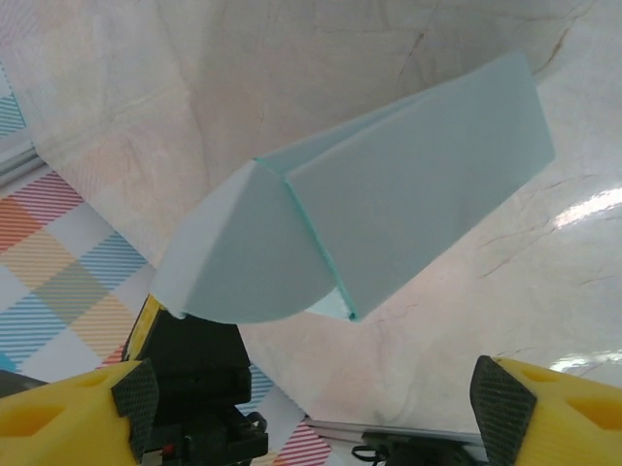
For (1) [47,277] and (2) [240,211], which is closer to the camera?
(2) [240,211]

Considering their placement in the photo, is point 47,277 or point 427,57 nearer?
point 427,57

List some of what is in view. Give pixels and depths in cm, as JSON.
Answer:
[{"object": "box", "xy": [418, 204], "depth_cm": 10.5}]

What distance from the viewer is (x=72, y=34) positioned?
1.151 ft

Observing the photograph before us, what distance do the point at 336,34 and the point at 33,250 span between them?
721 mm

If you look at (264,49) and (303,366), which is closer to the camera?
(264,49)

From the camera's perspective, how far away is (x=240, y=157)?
1.023 ft

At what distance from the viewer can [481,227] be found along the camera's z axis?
0.214 metres

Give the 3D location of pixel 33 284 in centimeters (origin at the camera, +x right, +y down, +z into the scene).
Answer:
(-48.0, 8.9, 66.5)

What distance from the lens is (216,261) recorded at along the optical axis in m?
0.085

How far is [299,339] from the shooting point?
485 millimetres

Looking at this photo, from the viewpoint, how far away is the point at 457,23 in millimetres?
157

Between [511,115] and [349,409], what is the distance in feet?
1.663

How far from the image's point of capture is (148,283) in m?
0.736

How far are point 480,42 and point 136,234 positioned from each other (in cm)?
60.0

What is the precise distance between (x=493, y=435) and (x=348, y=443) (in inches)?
25.65

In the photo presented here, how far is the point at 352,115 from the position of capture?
219mm

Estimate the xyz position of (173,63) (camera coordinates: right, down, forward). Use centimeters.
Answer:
(-10.1, -12.9, 28.7)
